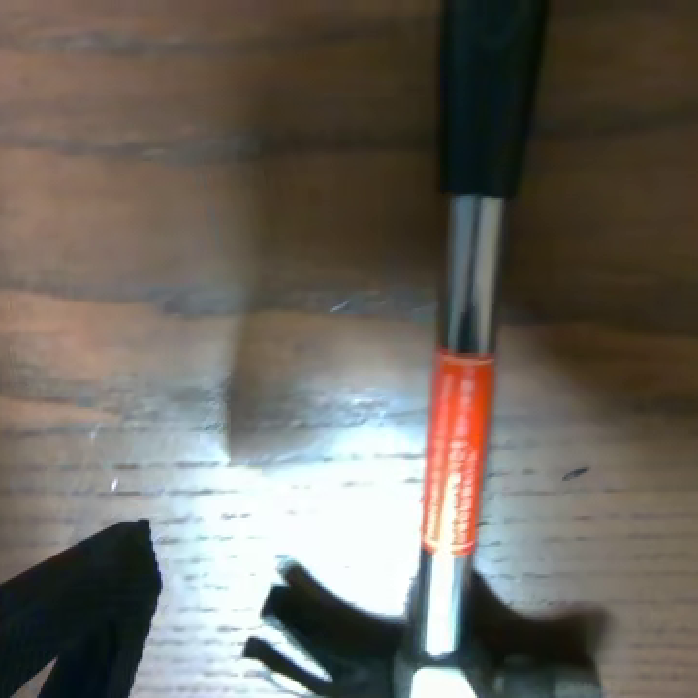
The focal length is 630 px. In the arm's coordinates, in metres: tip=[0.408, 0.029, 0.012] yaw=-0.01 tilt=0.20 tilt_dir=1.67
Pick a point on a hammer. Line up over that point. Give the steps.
Hammer: pixel (458, 446)
Where the gripper would land: (443, 536)
Error right in the image ~ 0.003 m
Error up in the image ~ 0.016 m
Image right, in the arm's axes = (cos(yaw), sin(yaw)) = (cos(-0.01), sin(-0.01)) = (1.000, -0.010)
Image up, in the arm's axes = (-sin(yaw), cos(yaw)) = (0.010, 1.000)
Move = error right * image right + error up * image up = 0.003 * (1.000, -0.010) + 0.016 * (0.010, 1.000) = (0.003, 0.016) m
Goal = tip + move = (0.408, 0.029) + (0.003, 0.016) = (0.411, 0.045) m
Length of the move = sqrt(0.003**2 + 0.016**2) = 0.016 m
Lined up before moving (within 0.02 m)? 0.016 < 0.02, so yes
